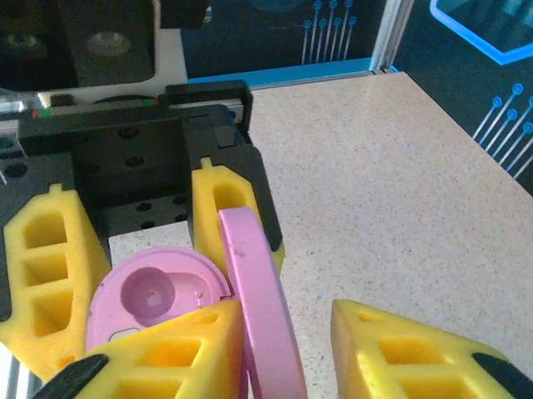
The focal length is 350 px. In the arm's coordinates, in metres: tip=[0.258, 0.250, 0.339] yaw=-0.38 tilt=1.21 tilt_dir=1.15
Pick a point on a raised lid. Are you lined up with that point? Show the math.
Raised lid: pixel (257, 290)
Spot straight below the gripper: (286, 317)
Error right in the picture ≈ -0.008 m
Error up in the picture ≈ -0.004 m
Picture right, in the arm's axes = (cos(yaw), sin(yaw)) = (cos(-0.38), sin(-0.38)) = (0.929, -0.371)
Picture up, in the arm's axes = (-sin(yaw), cos(yaw)) = (0.371, 0.929)
Move = error right × picture right + error up × picture up = -0.008 × (0.929, -0.371) + (-0.004) × (0.371, 0.929) = (-0.009, -0.001) m
Target = tip + move = (0.258, 0.250) + (-0.009, -0.001) = (0.249, 0.249) m
Length of the move = √((-0.009)² + (-0.001)²) = 0.009 m
Lined up (within 0.02 m)? 0.009 < 0.02, so yes
